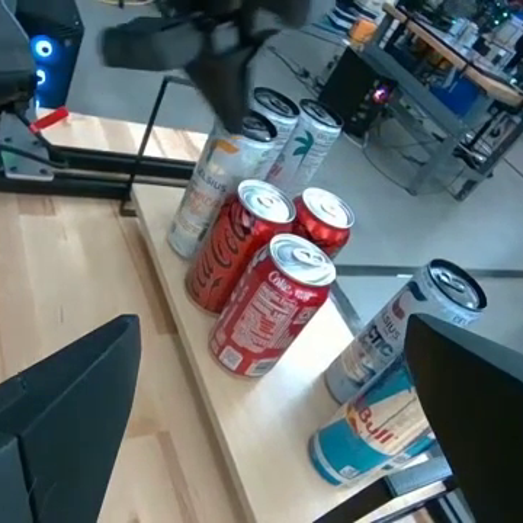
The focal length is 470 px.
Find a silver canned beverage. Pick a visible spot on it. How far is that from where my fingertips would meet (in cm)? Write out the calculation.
Where the fingertips would meet: at (285, 336), depth ~ 10.9 cm
Silver canned beverage: at (234, 159), depth ~ 42.2 cm
Forward = object depth - fingertip depth = 42.2 - 10.9 = 31.3 cm
Right of the fingertips ~ -1.5 cm
Down from the fingertips ~ -10.5 cm
Distance = sqrt(forward**2 + right**2 + down**2) = sqrt(31.3**2 + (-1.5)**2 + (-10.5)**2) = 33.0 cm
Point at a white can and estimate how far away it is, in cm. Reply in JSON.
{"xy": [273, 103], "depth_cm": 47.7}
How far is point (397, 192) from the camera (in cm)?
310.9
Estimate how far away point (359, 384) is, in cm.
41.6
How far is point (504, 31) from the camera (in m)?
3.067
